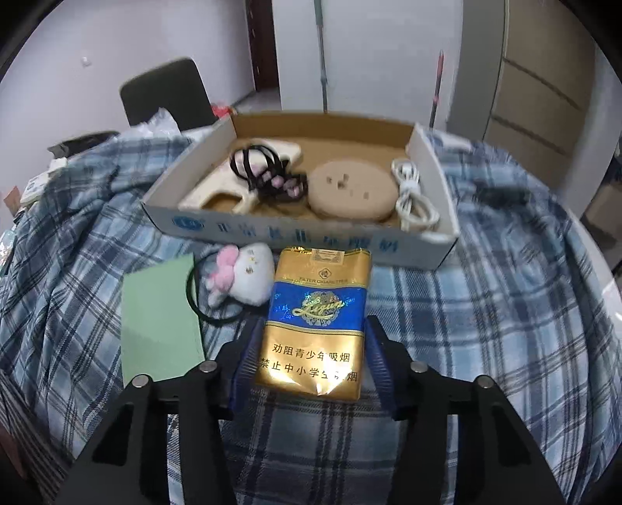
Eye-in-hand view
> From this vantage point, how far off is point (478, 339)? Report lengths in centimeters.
12.4cm.
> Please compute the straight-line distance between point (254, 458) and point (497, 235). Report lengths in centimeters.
25.9cm.
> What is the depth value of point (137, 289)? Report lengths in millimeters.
147mm.
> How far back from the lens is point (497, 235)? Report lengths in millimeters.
177mm.
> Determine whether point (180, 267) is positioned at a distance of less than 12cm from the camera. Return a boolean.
False
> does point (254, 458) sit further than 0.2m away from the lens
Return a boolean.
False
